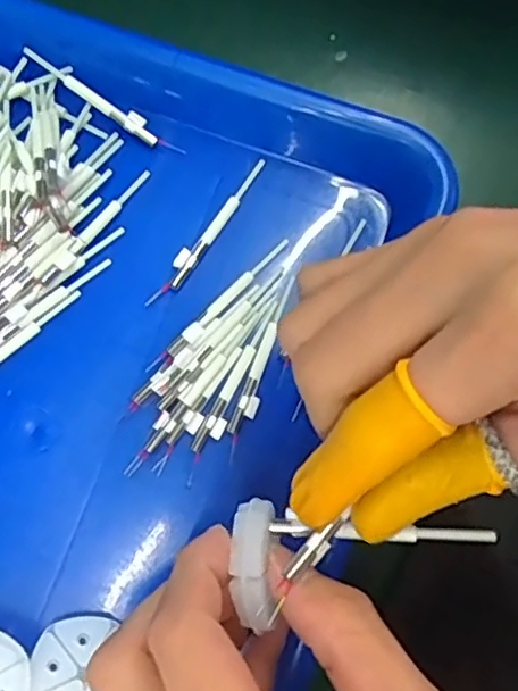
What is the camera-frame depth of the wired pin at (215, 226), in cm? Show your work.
Opposite edges: (260, 158), (150, 305)
Actual size across the line of sight ≈ 7.7 cm
Size in pixels = √((260 − 150)² + (305 − 158)²) = 184 px
Focal length ≈ 680 px
Depth = focal length × actual size / size in pixels = 680 × 7.7 / 184 = 28.5 cm
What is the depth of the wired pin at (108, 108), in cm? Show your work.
Opposite edges: (27, 46), (173, 150)
Actual size across the line of sight ≈ 7.8 cm
Size in pixels = √((173 − 27)² + (150 − 46)²) = 179 px
Depth = focal length × actual size / size in pixels = 680 × 7.8 / 179 = 29.6 cm
